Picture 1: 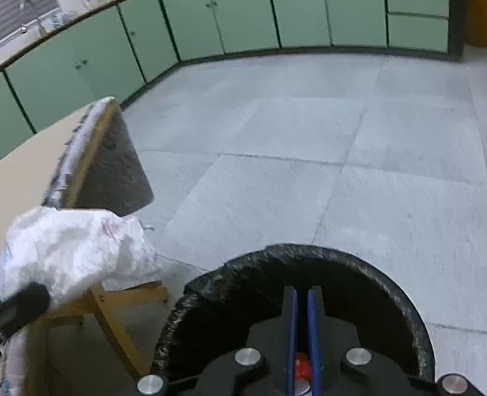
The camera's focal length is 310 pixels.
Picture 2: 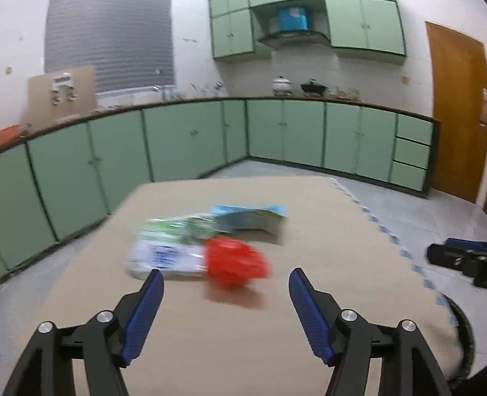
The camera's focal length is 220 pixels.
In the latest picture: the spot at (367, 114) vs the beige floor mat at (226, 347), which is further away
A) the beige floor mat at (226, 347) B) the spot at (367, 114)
B) the spot at (367, 114)
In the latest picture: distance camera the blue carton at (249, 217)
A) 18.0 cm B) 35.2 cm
B) 35.2 cm
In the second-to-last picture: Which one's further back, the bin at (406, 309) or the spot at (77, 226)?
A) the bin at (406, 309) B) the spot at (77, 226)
A) the bin at (406, 309)
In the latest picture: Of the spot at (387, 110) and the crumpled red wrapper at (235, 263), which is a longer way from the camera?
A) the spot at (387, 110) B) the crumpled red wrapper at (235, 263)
A) the spot at (387, 110)
